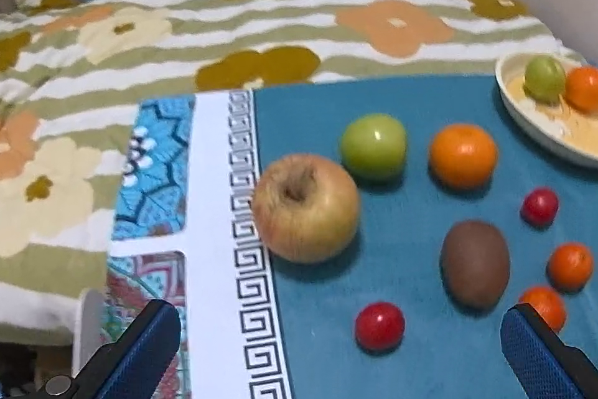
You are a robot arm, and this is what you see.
Which has the shorter real-world length, the red tomato-like fruit @ (381, 323) or the large orange @ (463, 152)?
A. the large orange B. the red tomato-like fruit
Answer: B.
Which direction in the image, down or up, should the green apple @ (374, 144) be moved toward the red tomato-like fruit @ (381, 323)?
A. down B. up
Answer: A.
How do I get the red tomato-like fruit @ (381, 323) to the location of the large orange @ (463, 152)? Answer in camera directions: left/right, up/down, forward/back.
A. right by 2.9 inches, then down by 4.3 inches, then forward by 3.0 inches B. left by 2.9 inches, then down by 4.3 inches, then forward by 3.0 inches C. left by 2.9 inches, then up by 4.3 inches, then forward by 3.0 inches D. right by 2.9 inches, then up by 4.3 inches, then forward by 3.0 inches
Answer: D.
Is the green apple narrower than 1 inch or not?
A. No B. Yes
Answer: A.
